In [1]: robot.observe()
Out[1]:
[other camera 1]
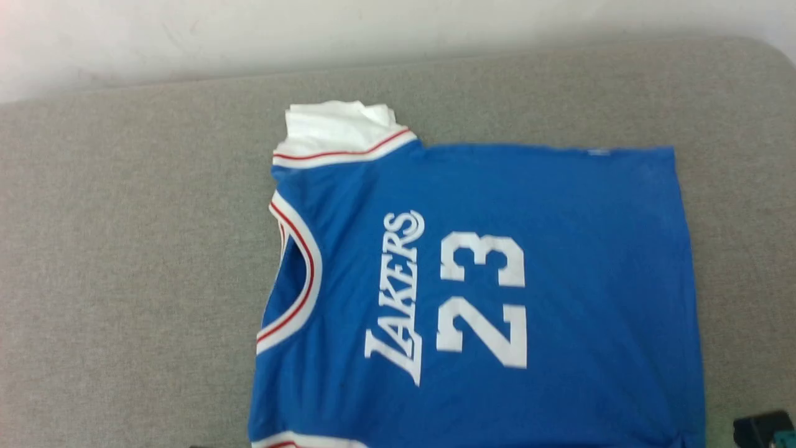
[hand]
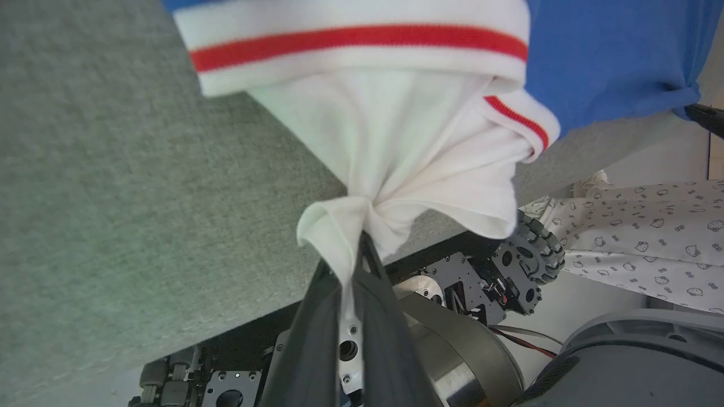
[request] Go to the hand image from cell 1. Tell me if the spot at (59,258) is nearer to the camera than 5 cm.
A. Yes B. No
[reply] B
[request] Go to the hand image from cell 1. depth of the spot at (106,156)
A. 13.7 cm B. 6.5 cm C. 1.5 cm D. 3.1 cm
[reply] B
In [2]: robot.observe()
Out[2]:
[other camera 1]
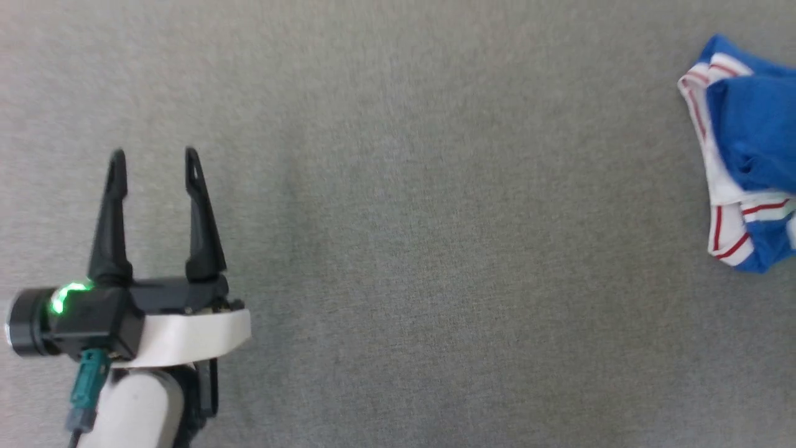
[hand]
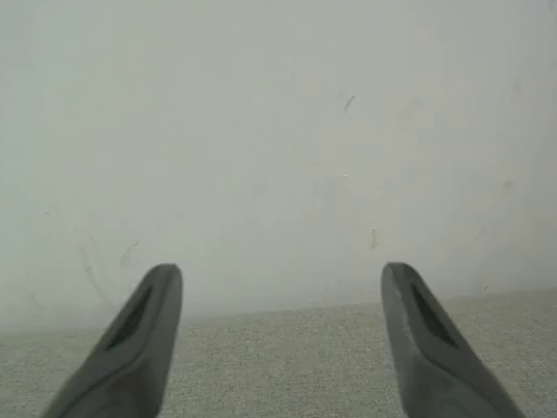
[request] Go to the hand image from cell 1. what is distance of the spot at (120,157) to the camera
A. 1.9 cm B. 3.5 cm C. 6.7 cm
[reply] C
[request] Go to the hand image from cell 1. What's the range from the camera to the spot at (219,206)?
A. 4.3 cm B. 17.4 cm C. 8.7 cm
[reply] C
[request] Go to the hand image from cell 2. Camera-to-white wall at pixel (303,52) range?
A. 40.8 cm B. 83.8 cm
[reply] A
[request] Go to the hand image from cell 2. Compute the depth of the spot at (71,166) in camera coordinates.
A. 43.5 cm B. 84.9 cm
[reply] A
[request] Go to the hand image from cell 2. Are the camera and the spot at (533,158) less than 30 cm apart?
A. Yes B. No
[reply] B
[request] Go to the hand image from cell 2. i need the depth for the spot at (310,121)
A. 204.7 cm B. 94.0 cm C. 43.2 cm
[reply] C
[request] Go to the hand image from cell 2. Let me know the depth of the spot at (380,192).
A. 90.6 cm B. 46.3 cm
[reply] B
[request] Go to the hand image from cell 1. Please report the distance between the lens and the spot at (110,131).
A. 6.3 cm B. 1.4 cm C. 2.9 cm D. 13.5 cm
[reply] A
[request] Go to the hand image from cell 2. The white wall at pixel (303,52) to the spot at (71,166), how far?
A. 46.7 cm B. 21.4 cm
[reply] B
